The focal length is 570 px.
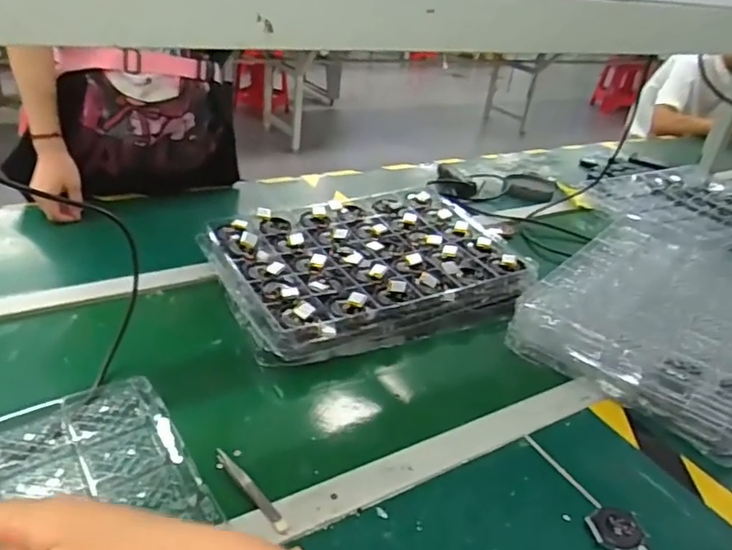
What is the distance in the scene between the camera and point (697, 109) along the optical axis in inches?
81.64

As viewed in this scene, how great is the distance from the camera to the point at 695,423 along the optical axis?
63.7 cm

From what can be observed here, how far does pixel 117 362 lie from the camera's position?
69.4 centimetres

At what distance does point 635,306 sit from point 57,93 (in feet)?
3.158

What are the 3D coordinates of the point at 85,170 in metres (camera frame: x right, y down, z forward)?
(-0.491, -0.183, 0.998)

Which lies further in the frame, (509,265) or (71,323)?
(509,265)

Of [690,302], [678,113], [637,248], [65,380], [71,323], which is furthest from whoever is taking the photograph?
[678,113]

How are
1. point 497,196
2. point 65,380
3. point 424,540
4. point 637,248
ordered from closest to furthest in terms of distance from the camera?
point 424,540 < point 65,380 < point 637,248 < point 497,196

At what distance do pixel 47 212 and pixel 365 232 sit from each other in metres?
0.512

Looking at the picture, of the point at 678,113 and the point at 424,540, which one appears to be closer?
the point at 424,540

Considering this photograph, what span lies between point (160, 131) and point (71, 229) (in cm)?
22.5

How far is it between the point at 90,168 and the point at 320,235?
44.3 cm

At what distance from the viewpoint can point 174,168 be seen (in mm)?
1051

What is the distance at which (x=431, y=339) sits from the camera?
2.650ft

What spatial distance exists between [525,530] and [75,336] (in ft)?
1.845

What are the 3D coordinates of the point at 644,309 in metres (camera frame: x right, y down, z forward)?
(0.395, 0.049, 0.807)

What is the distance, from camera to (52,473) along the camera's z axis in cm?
52.1

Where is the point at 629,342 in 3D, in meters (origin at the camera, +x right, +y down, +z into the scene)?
(0.333, 0.086, 0.721)

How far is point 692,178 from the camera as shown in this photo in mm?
1421

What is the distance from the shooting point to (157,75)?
3.146 ft

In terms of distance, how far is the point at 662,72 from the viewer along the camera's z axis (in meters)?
2.127

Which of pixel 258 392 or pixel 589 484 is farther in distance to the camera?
pixel 258 392

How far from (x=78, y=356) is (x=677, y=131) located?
78.82 inches
